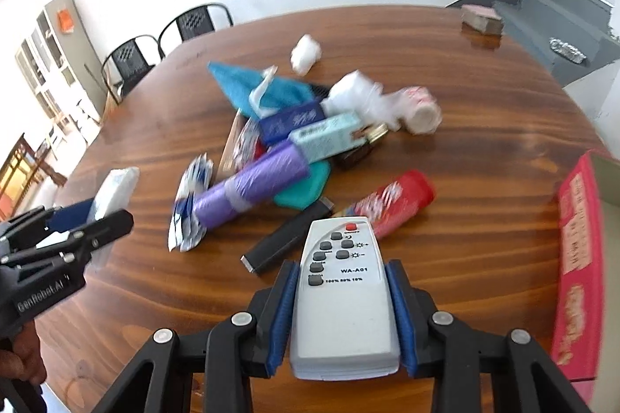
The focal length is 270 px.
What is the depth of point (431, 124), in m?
0.263
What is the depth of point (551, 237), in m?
0.189
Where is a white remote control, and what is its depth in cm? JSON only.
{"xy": [344, 294], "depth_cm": 9.5}
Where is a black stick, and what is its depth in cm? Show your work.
Position in the image: (284, 243)
Opposite edges: (246, 269), (332, 203)
Span in pixels = sqrt((332 - 246)**2 + (269 - 203)**2) = 108 px
Physical span ~ 8.5 cm
Depth = focal length * physical span / span in pixels = 270 * 8.5 / 108 = 21.2 cm
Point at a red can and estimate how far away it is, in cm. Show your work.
Position in the image: (390, 200)
Opposite edges: (380, 188), (404, 223)
Span in pixels = sqrt((404 - 380)**2 + (223 - 188)**2) = 42 px
Physical span ~ 3.3 cm
Depth = focal length * physical span / span in pixels = 270 * 3.3 / 42 = 21.2 cm
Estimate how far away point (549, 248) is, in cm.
18.5
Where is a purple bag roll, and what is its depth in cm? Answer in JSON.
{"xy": [254, 187], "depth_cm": 21.0}
